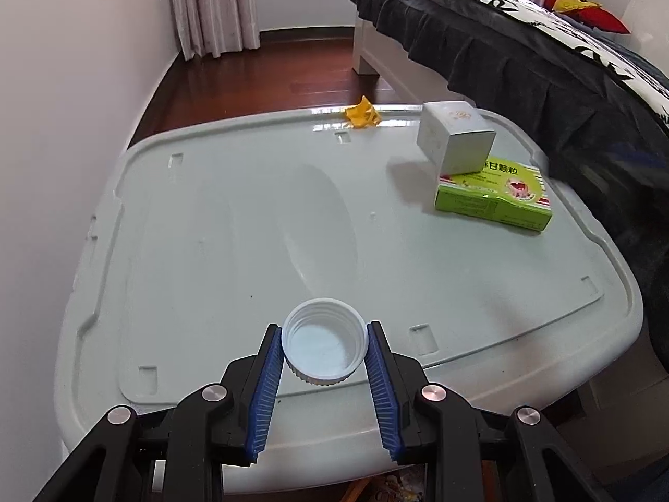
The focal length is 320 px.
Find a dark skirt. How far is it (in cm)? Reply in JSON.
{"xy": [558, 74], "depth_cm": 35.7}
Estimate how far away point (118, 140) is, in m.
0.806
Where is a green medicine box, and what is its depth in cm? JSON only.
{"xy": [496, 193], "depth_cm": 31.2}
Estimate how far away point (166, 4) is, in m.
1.146
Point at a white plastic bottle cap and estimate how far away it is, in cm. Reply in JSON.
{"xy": [325, 343], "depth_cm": 11.4}
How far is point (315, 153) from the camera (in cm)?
38.8
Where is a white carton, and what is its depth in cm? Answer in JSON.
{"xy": [457, 137], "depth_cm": 28.3}
